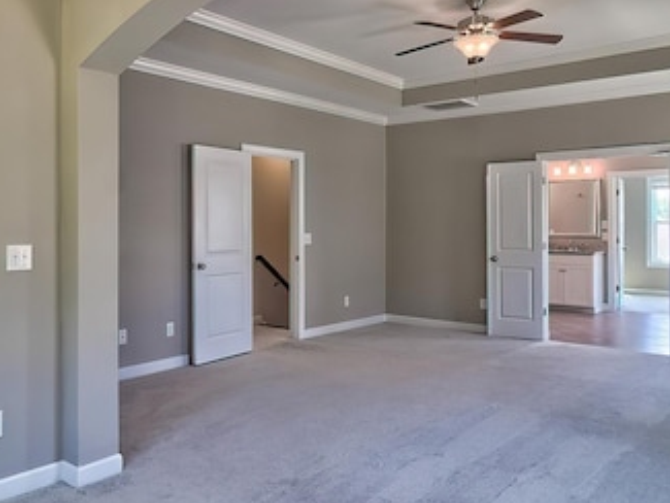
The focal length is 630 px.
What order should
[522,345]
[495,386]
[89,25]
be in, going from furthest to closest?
[522,345] > [495,386] > [89,25]

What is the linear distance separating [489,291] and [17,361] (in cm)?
549

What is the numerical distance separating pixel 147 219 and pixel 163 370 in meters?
1.31

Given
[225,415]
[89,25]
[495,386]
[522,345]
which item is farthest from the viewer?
[522,345]

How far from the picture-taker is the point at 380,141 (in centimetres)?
804

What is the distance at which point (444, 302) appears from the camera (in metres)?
7.81

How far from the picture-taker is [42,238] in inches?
117

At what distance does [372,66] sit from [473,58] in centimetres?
183

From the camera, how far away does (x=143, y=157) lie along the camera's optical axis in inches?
203

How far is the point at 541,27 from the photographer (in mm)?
5104

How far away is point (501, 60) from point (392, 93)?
1.26 m

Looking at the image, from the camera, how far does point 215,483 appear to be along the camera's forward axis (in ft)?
10.4

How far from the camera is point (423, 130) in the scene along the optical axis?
25.6 feet

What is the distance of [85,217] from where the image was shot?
3.00 m

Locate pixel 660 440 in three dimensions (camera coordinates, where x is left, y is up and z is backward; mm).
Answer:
(-1906, -1097, -3995)

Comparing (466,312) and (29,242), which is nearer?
(29,242)

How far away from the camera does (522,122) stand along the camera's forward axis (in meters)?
7.14

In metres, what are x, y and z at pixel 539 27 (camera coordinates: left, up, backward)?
(-1.64, 1.82, -5.11)

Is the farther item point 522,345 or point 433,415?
point 522,345

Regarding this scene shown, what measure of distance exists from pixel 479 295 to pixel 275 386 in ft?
11.1

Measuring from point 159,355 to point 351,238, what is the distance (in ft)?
9.76

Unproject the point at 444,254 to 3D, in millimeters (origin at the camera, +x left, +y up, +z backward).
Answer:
(-1297, -16, -7774)

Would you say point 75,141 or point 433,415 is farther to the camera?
point 433,415
